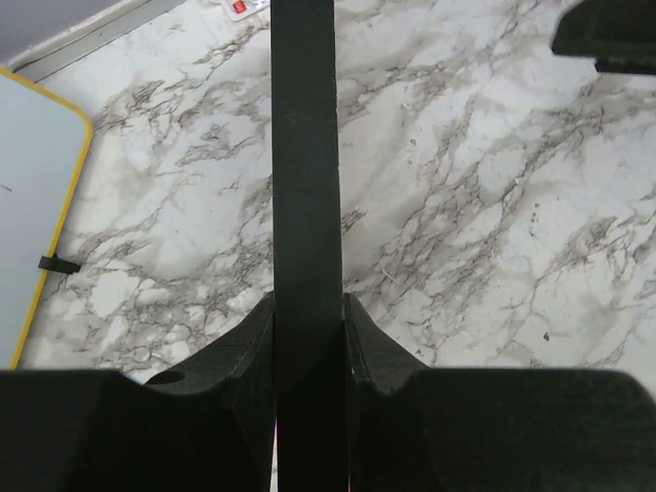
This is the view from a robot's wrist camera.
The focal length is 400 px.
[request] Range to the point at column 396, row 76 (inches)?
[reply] 18.9
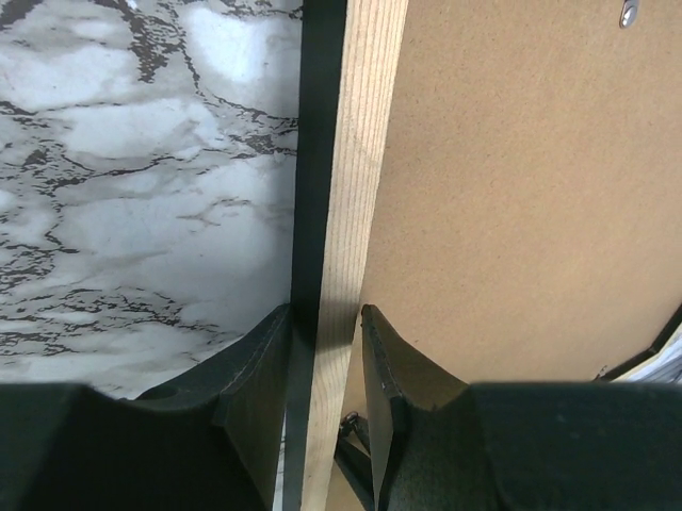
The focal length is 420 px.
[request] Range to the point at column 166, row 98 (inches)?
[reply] 3.7
